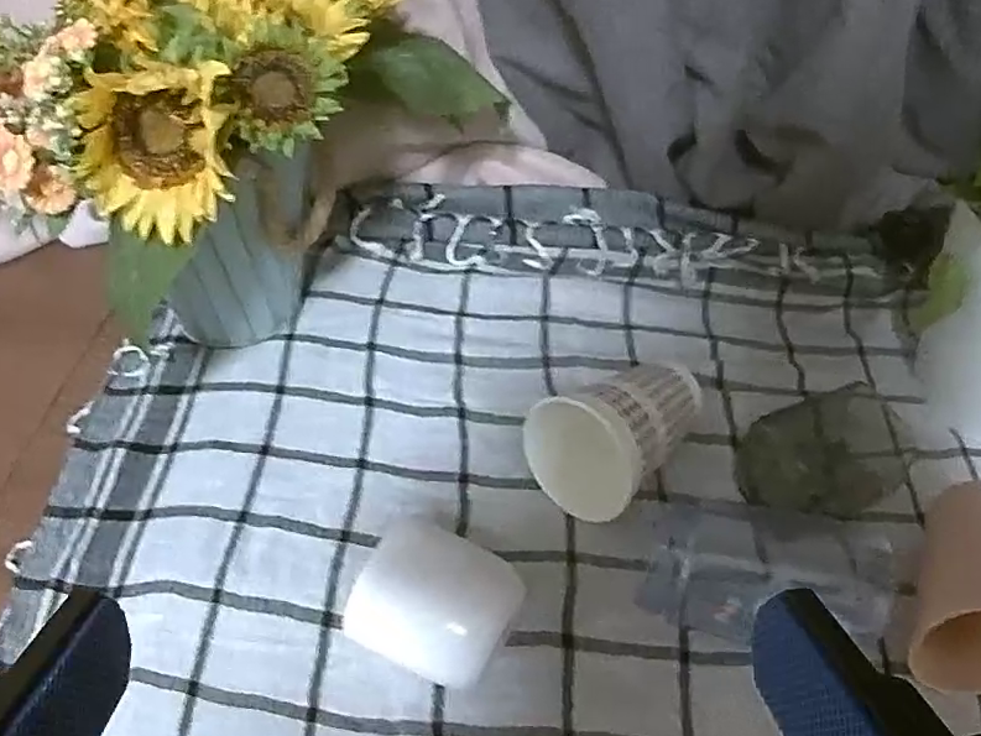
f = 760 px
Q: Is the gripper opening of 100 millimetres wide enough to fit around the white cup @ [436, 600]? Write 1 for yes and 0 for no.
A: 1
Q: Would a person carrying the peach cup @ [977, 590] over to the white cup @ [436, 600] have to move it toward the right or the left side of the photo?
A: left
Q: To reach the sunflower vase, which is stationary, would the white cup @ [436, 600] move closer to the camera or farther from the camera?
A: farther
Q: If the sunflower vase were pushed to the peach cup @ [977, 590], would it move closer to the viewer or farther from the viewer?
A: closer
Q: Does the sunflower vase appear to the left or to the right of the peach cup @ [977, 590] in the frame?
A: left
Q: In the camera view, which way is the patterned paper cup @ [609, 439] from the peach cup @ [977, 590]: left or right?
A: left
